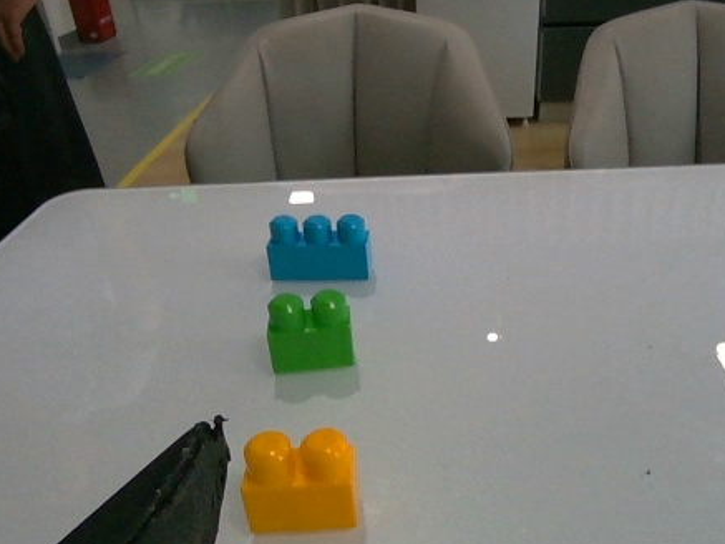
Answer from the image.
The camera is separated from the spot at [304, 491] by 14.7 inches.
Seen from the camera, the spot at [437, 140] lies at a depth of 39.2 inches.
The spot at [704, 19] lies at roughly 38.5 inches from the camera.
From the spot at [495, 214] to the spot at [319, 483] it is 18.2 inches.
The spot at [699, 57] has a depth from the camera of 38.5 inches.
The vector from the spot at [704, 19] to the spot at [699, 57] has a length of 2.4 inches.
